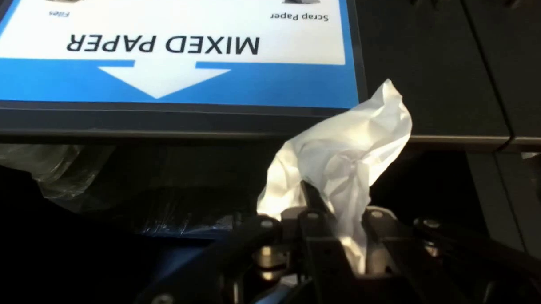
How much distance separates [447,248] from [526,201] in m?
0.150

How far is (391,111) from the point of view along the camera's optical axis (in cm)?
14.7

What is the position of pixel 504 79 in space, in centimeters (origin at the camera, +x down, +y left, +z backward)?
(-5.2, -16.8, -23.7)

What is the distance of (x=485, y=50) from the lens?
25.0cm

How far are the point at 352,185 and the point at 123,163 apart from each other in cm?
38.9

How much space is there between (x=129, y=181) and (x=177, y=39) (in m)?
0.294

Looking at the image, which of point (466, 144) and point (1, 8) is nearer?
point (466, 144)

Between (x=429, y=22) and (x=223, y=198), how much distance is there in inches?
16.97

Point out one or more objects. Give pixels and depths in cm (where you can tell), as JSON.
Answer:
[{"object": "crumpled white paper", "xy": [341, 154], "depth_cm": 14.1}, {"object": "clear liner", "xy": [70, 171]}]

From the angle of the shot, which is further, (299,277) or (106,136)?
(106,136)

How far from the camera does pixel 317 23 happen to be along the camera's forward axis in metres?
0.261

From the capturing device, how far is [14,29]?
256 mm

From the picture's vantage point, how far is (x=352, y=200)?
0.135 m

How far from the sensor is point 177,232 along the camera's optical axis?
571 millimetres

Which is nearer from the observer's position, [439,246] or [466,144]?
[439,246]

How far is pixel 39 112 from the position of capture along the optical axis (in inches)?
8.73

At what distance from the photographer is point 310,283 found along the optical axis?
0.279ft

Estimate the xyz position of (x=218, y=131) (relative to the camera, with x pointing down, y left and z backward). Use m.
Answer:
(-0.014, 0.034, -0.216)
